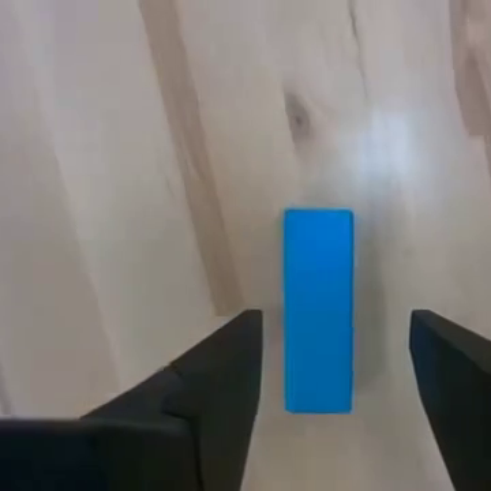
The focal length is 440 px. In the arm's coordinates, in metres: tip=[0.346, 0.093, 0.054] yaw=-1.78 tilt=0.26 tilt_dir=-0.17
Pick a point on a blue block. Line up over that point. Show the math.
Blue block: pixel (317, 229)
Where the gripper would land: (330, 294)
Error right in the image ≈ -0.004 m
Error up in the image ≈ 0.023 m
Image right, in the arm's axes = (cos(yaw), sin(yaw)) = (cos(-1.78), sin(-1.78)) = (-0.208, -0.978)
Image up, in the arm's axes = (-sin(yaw), cos(yaw)) = (0.978, -0.208)
Move = error right * image right + error up * image up = -0.004 * (-0.208, -0.978) + 0.023 * (0.978, -0.208) = (0.023, -0.001) m
Goal = tip + move = (0.346, 0.093) + (0.023, -0.001) = (0.369, 0.092) m
Distance to move = sqrt(0.023^2 + (-0.001)^2) = 0.023 m
Lined up before the move (within 0.02 m)? 0.023 >= 0.02, so no
